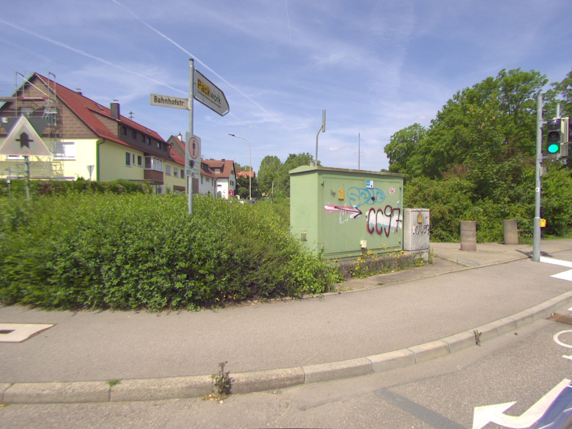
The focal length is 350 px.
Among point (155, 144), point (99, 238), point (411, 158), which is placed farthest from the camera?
point (411, 158)

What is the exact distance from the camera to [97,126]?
3099 centimetres

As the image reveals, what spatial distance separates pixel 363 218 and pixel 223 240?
358 cm

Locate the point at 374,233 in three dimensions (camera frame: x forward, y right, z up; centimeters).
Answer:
(770, 193, -39)

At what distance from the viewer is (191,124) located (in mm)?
5063

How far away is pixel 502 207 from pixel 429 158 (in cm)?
3255

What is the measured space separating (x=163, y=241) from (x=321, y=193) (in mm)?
3245

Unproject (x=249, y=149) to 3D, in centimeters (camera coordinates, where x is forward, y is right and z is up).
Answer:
(3654, -372, 640)

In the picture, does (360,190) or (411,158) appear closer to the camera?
(360,190)

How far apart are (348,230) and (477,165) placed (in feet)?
41.5

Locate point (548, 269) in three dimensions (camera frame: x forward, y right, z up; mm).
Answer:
(8072, 6053, -1225)

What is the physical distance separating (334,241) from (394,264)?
5.68 feet

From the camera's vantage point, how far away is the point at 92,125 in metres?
29.9

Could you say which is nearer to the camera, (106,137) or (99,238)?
(99,238)

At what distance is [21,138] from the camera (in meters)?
29.2

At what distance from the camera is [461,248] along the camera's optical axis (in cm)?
1212

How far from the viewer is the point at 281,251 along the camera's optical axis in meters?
5.44

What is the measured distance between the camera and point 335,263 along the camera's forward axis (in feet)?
22.5

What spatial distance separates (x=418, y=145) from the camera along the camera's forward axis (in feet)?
194

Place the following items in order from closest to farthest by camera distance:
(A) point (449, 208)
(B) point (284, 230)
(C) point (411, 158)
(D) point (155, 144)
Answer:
(B) point (284, 230) → (A) point (449, 208) → (D) point (155, 144) → (C) point (411, 158)

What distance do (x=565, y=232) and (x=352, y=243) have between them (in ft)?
49.6

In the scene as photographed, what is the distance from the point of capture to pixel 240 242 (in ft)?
16.4

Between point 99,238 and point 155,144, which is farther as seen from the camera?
point 155,144
